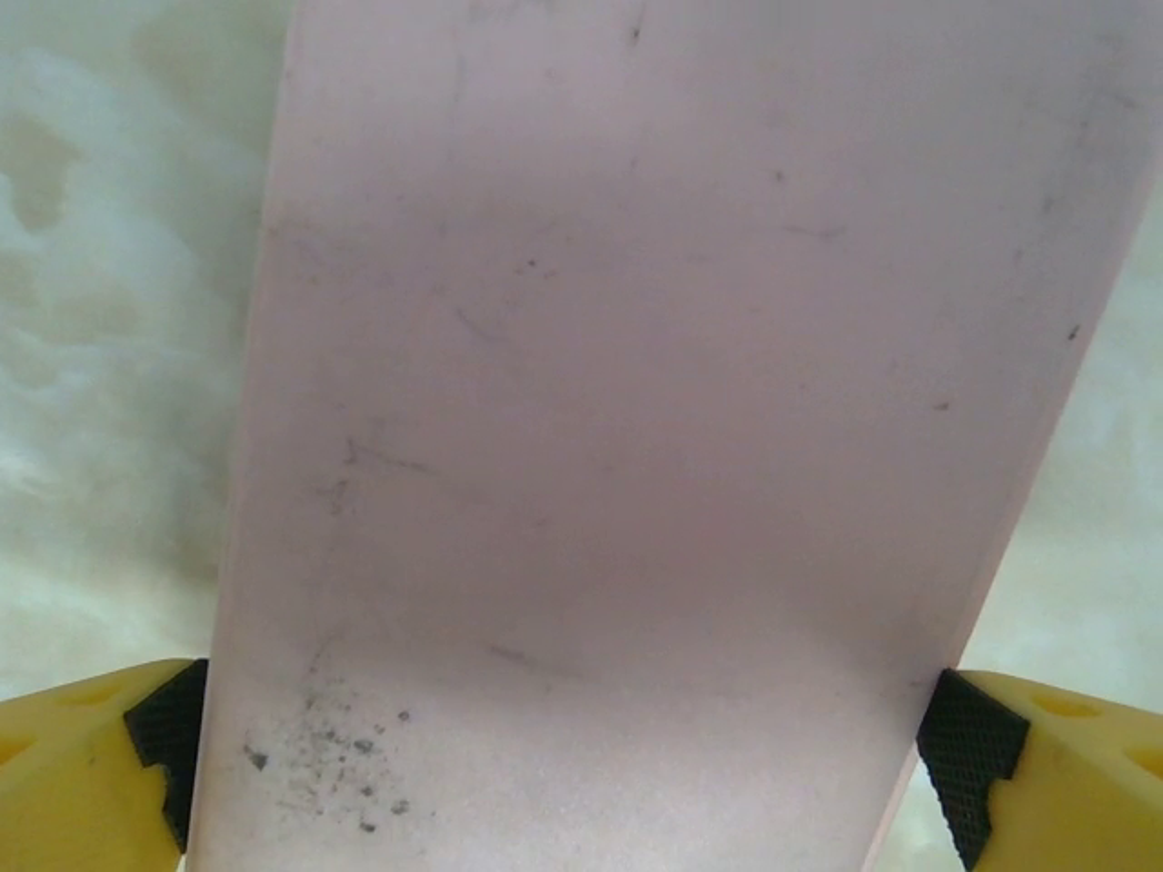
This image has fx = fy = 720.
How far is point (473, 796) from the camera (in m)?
0.09
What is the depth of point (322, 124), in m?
0.07
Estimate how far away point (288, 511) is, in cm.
7.8
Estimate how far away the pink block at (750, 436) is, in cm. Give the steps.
Physical span ≈ 9.2 cm
Edge pixels: (242, 436), (1049, 436)
Span in the image = 1049 - 242 = 807 px
Distance from the camera = focal length * physical span / span in the image = 720 * 9.2 / 807 = 8.2 cm
